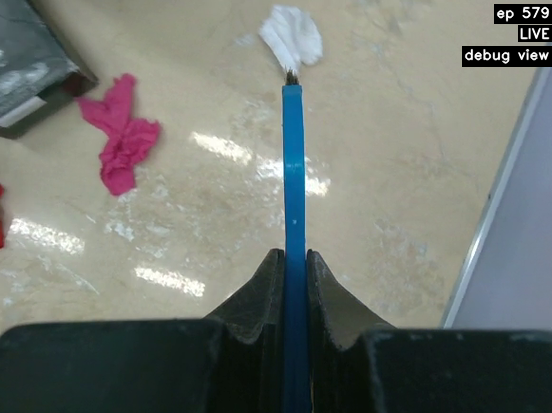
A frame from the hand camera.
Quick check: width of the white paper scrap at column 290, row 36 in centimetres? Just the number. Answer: 5.3
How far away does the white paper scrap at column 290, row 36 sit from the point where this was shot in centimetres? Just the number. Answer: 37.3
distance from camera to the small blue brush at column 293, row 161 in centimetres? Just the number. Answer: 12.0
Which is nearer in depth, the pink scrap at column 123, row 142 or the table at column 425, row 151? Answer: pink scrap
